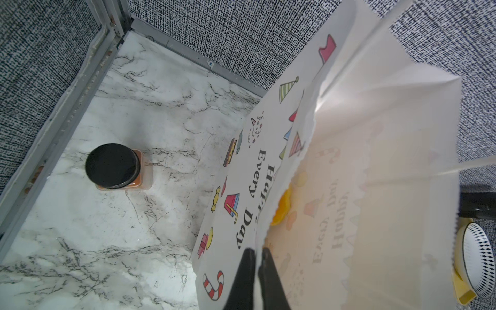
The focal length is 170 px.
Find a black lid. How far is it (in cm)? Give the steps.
Pixel: (112, 162)
Edge pixels: (112, 143), (112, 188)
Apparent size = 188 - 143 = 45 px
Real size ≈ 4.2 cm
Distance = focal length * real size / apparent size = 170 * 4.2 / 45 = 15.9 cm
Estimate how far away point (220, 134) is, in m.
0.329
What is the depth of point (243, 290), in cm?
6.5
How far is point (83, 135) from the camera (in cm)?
25.1
